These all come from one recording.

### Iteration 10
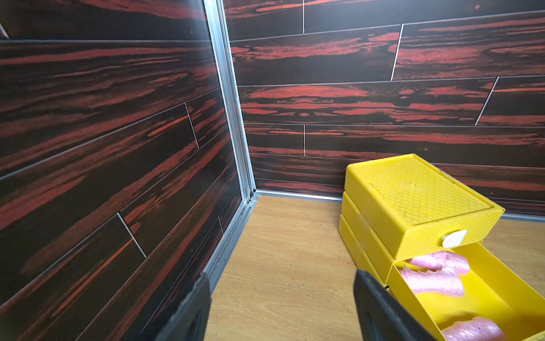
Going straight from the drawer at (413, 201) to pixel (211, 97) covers 20.8 inches.
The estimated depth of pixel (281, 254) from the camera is 21.1 inches.
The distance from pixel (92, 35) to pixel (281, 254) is 21.5 inches.

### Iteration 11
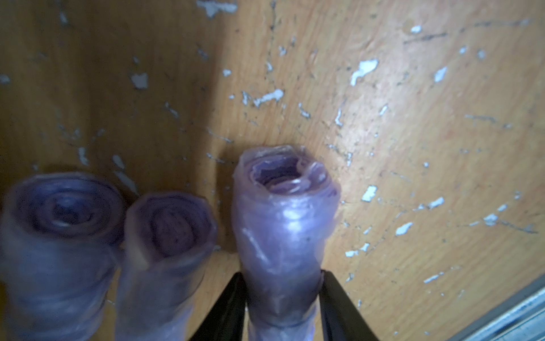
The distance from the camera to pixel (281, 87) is 2.7 inches.
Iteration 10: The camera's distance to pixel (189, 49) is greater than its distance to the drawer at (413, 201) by 3.7 inches.
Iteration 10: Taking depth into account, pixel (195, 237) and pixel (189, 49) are 17.1 inches apart.
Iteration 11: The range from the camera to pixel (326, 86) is 2.7 inches.
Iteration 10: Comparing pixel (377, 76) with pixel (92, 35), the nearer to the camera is pixel (92, 35).
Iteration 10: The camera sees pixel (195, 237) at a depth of 19.9 inches.
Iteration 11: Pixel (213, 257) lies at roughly 4.3 inches from the camera.
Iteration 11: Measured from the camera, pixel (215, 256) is 4.2 inches away.
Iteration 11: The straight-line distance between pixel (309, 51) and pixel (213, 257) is 4.1 inches.
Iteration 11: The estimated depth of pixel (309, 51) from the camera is 2.5 inches.
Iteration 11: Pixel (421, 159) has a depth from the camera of 3.2 inches.
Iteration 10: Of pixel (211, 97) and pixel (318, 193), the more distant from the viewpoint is pixel (318, 193).
